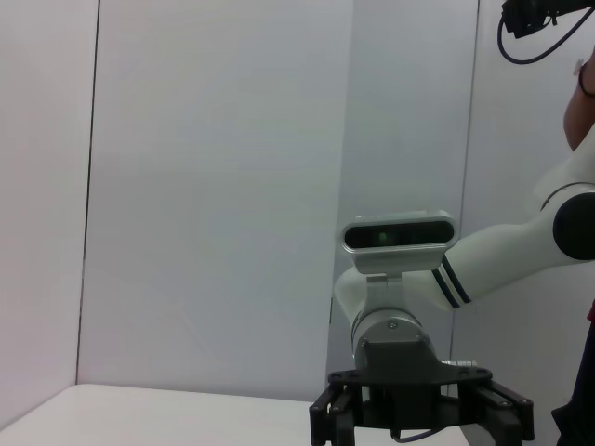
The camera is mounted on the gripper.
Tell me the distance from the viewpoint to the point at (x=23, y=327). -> Roughly 68.6 centimetres.
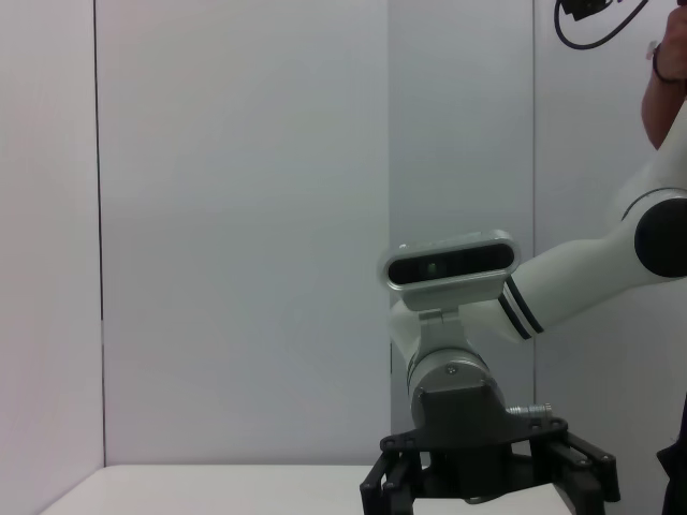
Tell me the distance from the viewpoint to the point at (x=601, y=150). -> Roughly 108.0 centimetres.
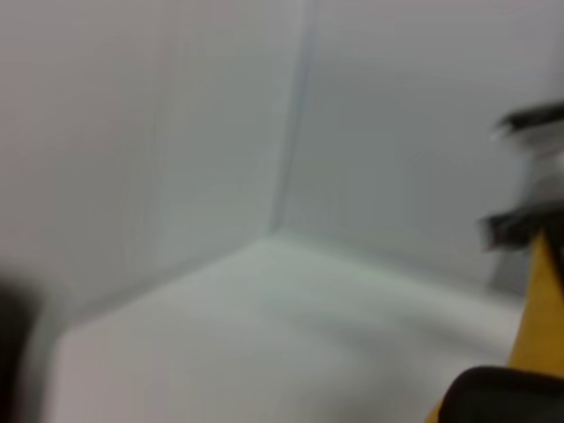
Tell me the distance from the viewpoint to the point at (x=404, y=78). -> Roughly 82.4 centimetres.
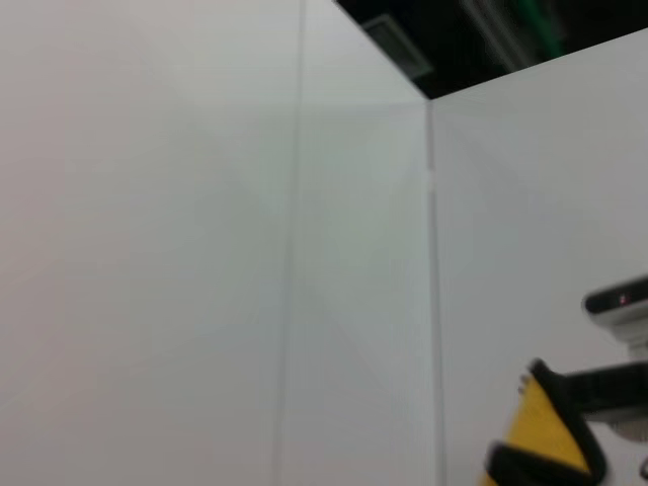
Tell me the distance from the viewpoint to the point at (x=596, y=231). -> Roughly 90.3 centimetres.
